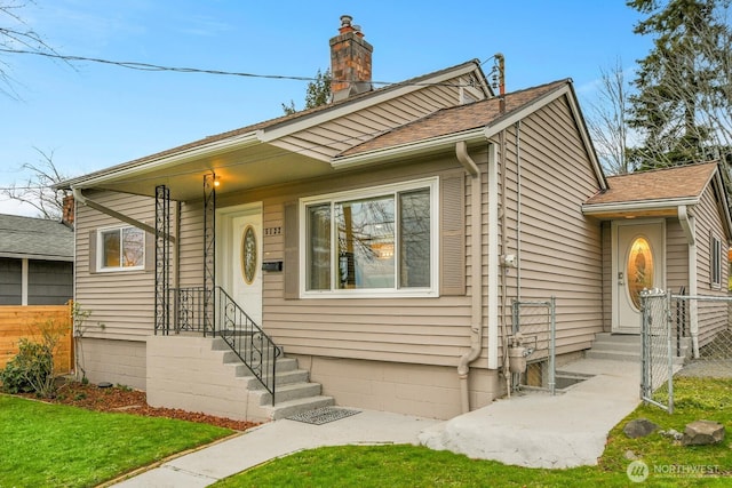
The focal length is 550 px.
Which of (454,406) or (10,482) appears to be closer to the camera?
(10,482)

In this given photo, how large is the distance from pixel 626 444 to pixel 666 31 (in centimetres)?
2074

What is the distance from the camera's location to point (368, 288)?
6996mm

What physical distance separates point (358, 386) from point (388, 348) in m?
0.75

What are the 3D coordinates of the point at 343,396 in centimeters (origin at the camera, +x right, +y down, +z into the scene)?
(-29, 198, 717)

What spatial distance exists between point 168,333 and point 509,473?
5.67m

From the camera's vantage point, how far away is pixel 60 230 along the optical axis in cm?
1527

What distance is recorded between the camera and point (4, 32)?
207 inches

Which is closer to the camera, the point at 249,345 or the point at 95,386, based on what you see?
the point at 249,345

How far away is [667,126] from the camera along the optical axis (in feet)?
66.7

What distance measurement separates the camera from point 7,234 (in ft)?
43.7

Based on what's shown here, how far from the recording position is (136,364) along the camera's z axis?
10.0 m

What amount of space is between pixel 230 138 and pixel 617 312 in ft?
22.2

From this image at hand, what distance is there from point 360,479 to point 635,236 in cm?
694

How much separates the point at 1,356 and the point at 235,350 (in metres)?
5.91

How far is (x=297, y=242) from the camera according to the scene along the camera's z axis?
7.68 m

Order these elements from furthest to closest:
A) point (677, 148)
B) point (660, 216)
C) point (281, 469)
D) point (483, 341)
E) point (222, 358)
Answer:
point (677, 148) > point (660, 216) > point (222, 358) > point (483, 341) > point (281, 469)

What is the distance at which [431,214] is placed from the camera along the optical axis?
6.46 m

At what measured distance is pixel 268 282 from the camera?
8.11 metres

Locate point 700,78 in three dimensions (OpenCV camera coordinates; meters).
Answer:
(11.41, -5.66, 18.78)

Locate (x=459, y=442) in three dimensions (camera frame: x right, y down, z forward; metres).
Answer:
(0.81, 1.73, 4.78)

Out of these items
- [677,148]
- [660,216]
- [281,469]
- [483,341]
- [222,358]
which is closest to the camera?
[281,469]

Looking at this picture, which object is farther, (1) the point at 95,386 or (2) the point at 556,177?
(1) the point at 95,386
